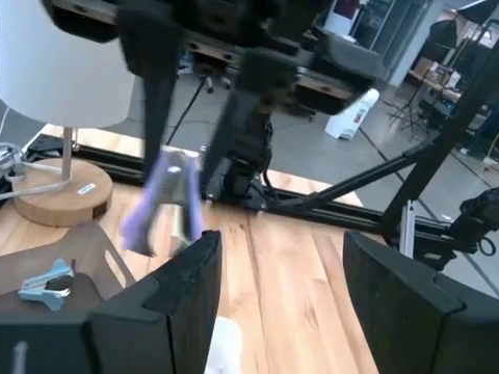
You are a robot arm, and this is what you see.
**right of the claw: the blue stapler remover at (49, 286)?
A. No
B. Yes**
A.

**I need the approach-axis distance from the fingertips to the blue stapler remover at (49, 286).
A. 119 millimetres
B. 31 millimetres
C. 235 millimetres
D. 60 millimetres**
C.

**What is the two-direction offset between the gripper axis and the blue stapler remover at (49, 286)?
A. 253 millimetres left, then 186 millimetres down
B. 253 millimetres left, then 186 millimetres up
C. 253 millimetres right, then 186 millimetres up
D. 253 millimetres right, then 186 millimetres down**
A.

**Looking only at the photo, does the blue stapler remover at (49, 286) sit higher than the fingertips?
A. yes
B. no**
B.

